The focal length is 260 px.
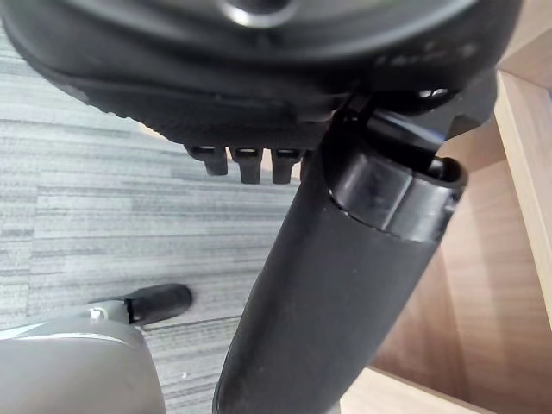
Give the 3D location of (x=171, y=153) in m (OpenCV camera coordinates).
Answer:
(-0.272, -0.158, 0.611)

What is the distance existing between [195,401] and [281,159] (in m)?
0.583

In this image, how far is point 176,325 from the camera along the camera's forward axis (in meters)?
0.537

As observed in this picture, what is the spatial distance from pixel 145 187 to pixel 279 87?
2.016ft

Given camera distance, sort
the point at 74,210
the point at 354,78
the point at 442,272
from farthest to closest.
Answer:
the point at 442,272
the point at 74,210
the point at 354,78

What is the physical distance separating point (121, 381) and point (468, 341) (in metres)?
0.813

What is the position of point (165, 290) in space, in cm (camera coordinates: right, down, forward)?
(-24.5, 14.1, 52.5)

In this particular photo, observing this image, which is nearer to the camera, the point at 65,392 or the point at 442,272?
the point at 65,392

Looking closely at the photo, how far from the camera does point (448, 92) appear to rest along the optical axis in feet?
0.163

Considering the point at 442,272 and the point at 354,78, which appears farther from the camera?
the point at 442,272

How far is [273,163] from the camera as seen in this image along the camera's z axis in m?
0.134

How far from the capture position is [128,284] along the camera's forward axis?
52.1 cm

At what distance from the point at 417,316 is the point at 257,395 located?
2.488 feet

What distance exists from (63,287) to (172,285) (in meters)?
0.187

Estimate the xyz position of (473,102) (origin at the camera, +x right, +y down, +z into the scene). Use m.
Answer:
(0.042, -0.027, 0.058)

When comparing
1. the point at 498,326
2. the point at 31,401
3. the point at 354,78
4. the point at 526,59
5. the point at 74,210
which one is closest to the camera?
the point at 354,78

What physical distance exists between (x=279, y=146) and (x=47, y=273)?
0.598 metres

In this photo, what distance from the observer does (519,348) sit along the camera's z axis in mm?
586

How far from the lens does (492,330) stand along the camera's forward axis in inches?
25.31

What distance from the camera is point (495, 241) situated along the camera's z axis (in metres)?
0.640

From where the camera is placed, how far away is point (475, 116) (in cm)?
6.3

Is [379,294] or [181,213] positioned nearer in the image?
[379,294]

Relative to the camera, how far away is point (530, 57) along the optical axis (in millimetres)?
308
